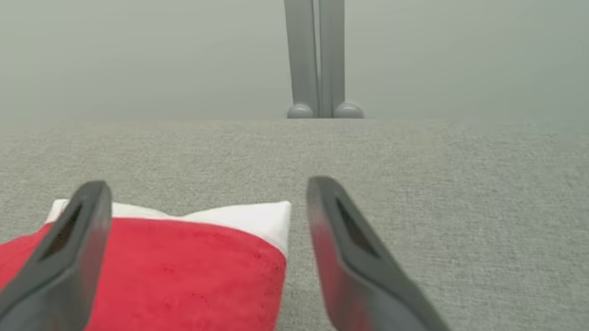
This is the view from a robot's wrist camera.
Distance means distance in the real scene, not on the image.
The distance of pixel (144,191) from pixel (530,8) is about 51.4 centimeters.
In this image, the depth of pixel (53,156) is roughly 39.6 centimeters.
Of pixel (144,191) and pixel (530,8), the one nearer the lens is pixel (144,191).
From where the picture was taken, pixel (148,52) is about 72.8 centimeters away.
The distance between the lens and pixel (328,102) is 73.5 centimeters.
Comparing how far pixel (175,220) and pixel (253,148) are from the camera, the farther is pixel (253,148).
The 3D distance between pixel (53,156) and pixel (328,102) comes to 43.2 centimeters.
